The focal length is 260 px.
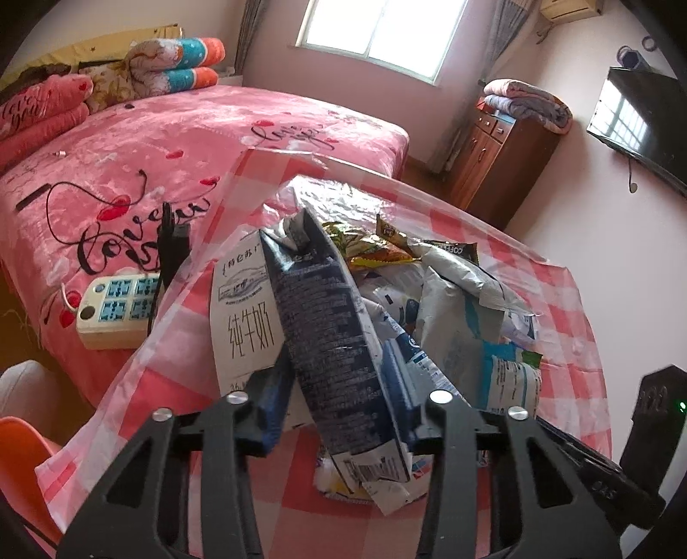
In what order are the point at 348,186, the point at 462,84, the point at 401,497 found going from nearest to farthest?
the point at 401,497 < the point at 348,186 < the point at 462,84

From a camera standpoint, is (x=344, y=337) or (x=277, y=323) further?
(x=277, y=323)

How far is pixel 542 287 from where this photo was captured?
351 millimetres

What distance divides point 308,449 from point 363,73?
2.689 m

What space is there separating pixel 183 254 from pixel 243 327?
16.2 centimetres

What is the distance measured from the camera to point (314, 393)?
0.304 feet

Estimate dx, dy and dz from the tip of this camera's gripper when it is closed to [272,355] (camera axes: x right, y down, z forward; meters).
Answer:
(-0.034, 0.003, -0.004)

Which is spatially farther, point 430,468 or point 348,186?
point 348,186

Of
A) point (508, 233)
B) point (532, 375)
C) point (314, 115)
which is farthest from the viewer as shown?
point (508, 233)

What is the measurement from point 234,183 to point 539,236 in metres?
1.395

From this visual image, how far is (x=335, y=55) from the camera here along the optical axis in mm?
1805

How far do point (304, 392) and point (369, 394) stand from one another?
25mm

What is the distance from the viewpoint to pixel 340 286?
10.4 cm

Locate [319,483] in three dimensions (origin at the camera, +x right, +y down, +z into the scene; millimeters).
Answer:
(-12, 119, 121)

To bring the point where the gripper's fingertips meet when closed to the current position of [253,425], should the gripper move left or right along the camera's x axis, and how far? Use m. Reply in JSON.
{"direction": "left", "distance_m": 0.025}

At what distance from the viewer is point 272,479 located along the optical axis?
12.2 cm

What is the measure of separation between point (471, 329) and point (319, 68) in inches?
107.51

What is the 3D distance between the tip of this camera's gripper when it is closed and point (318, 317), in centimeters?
3.7

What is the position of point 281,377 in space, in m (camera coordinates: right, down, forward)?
(-0.021, 0.035, 0.090)

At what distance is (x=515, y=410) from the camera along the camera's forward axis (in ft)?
0.207

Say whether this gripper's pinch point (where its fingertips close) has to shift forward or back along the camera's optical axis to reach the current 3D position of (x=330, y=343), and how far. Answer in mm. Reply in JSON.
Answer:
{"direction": "back", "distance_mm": 34}

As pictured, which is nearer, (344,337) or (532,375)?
(344,337)

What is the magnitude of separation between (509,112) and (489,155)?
1.111ft

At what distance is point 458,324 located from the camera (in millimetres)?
186

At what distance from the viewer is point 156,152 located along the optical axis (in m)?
0.533

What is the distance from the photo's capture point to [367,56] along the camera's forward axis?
1.800m

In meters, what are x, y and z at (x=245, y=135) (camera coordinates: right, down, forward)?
(-0.288, -0.445, 0.681)
